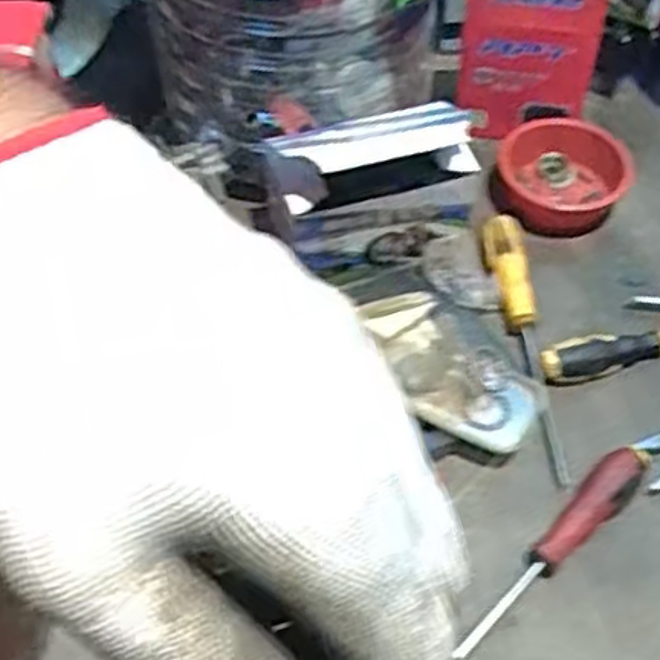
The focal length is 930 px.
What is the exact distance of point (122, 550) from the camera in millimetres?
165

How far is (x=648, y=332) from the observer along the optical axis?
0.769 m

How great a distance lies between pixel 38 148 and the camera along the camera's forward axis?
0.172m

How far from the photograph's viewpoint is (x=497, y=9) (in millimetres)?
790

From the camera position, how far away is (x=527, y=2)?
78.3cm

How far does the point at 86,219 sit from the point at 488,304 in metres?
0.618

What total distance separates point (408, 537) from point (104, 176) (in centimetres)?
9.3

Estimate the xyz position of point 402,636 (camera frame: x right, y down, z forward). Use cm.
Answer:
(1.4, 5.8, 18.0)

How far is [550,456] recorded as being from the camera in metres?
0.701

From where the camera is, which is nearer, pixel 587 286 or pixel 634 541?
pixel 634 541

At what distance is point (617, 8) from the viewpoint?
861 mm

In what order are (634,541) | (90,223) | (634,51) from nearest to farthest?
(90,223) → (634,541) → (634,51)

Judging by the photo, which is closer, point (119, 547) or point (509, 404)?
point (119, 547)

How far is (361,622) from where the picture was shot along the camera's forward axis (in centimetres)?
17.6

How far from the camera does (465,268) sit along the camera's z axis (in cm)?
77.7

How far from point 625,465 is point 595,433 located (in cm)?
4.5

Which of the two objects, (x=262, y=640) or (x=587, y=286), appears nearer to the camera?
(x=262, y=640)

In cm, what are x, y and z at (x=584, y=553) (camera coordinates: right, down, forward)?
(17.9, 15.6, 65.4)

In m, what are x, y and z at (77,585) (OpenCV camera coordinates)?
(-0.044, 0.044, 0.168)

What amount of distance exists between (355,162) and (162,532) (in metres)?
0.564

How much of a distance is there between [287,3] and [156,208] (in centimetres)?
54.6

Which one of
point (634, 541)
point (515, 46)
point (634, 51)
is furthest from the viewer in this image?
point (634, 51)

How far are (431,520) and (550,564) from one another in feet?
1.585
